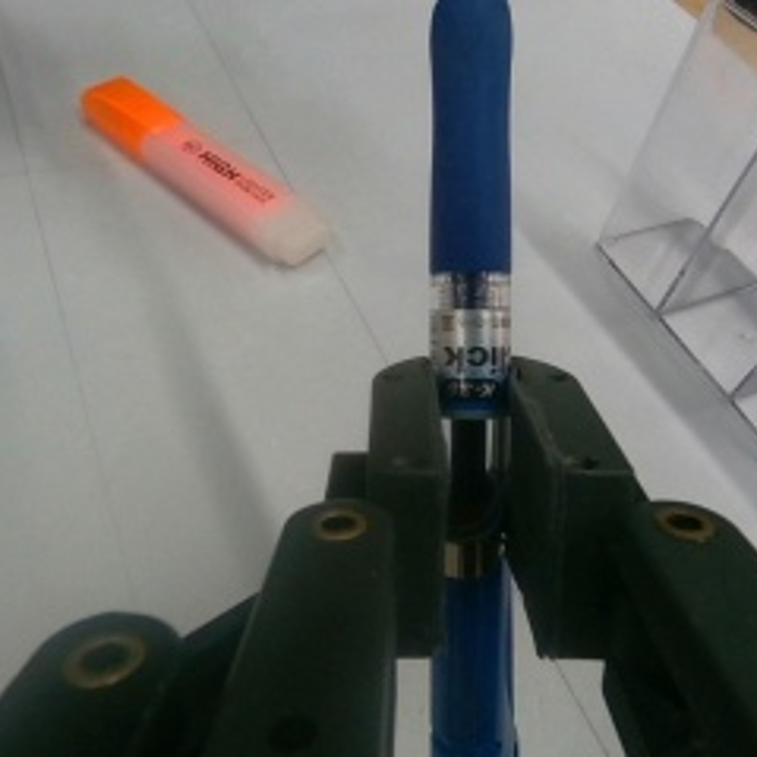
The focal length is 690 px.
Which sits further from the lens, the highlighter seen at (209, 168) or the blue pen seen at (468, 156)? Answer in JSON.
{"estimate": "highlighter"}
